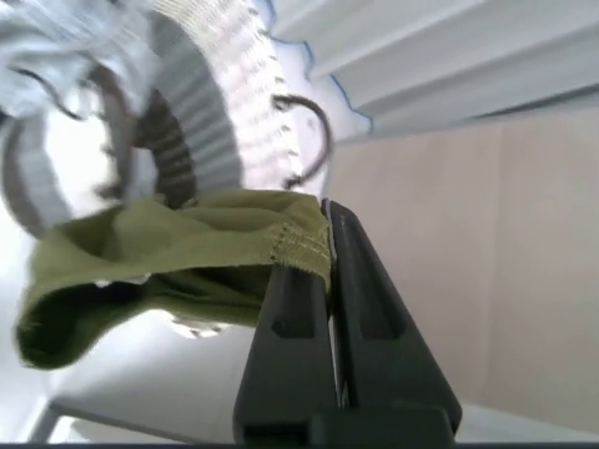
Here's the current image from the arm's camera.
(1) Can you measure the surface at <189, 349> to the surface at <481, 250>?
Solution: 77.7 cm.
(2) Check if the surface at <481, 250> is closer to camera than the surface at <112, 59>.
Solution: No.
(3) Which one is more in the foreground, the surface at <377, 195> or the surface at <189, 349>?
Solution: The surface at <189, 349>.
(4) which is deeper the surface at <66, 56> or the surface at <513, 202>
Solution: The surface at <513, 202>.
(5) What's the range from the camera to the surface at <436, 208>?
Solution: 114.1 cm.
